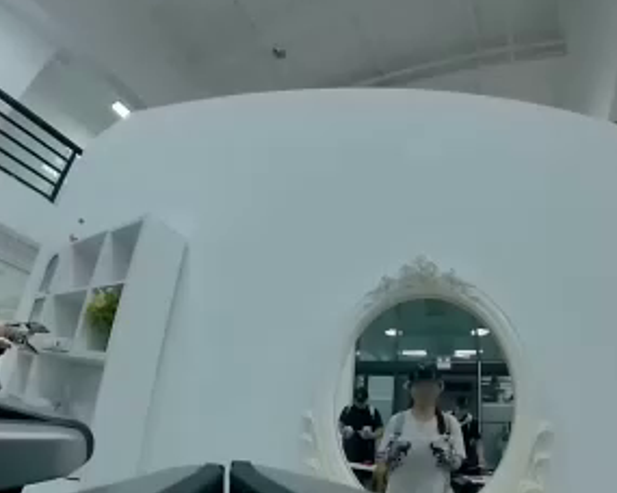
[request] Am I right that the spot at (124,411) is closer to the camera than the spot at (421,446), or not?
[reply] Nope.
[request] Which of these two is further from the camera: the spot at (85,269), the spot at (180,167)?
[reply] The spot at (180,167).
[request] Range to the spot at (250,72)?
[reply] Approx. 4.26 meters.
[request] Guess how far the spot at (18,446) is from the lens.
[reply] Approx. 0.09 meters.
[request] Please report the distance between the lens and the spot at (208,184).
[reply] Approx. 1.61 meters.
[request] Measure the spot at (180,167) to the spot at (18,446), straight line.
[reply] Approx. 1.93 meters.
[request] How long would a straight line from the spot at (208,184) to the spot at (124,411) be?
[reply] Approx. 1.14 meters.
